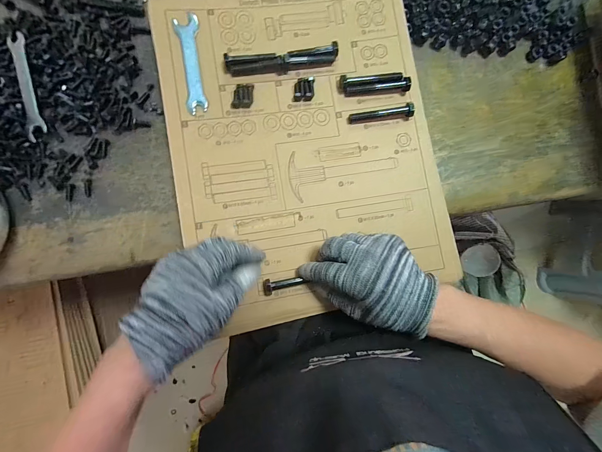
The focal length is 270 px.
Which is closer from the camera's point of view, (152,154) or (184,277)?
(184,277)

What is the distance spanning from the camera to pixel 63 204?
0.316 m

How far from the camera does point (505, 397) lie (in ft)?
0.646

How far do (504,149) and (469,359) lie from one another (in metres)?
0.287

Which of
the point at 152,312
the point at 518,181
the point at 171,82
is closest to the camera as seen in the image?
the point at 152,312

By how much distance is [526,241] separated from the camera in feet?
3.913

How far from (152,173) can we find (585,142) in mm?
578

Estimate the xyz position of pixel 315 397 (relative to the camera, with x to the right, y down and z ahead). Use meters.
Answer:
(0.010, 0.117, 0.185)

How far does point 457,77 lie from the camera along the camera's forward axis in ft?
1.211

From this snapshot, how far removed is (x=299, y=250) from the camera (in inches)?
12.12

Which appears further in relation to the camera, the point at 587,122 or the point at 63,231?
the point at 587,122

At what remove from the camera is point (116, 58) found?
0.327 m

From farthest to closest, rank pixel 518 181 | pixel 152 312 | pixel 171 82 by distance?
pixel 518 181 > pixel 171 82 > pixel 152 312

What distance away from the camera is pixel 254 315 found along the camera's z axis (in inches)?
11.47

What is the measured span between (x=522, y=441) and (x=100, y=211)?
0.428 meters

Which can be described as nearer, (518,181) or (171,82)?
(171,82)

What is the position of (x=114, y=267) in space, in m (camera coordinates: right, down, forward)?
(-0.216, 0.049, 0.314)

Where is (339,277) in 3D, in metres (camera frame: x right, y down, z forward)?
(0.035, 0.046, 0.247)

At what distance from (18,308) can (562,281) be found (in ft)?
6.416

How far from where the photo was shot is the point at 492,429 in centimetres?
17.2

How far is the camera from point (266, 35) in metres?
0.325

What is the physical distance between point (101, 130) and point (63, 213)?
0.350 ft

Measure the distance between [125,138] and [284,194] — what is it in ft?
0.668
